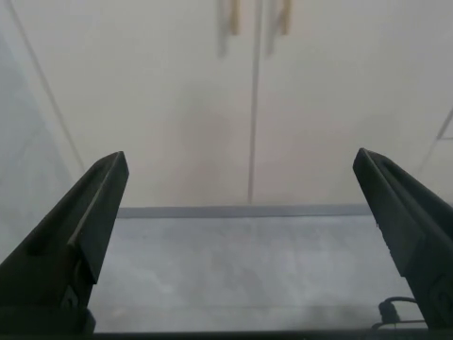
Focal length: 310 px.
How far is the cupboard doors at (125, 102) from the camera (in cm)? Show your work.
Actual size ≈ 38.7 cm
Edges: (57, 102), (249, 102)
Size in the image = 249 − 57 = 192 px
Distance from the camera = focal length × actual size / size in the image = 310 × 38.7 / 192 = 62.5 cm
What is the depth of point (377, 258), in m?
0.825
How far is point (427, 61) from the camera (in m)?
0.552
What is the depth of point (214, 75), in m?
0.569
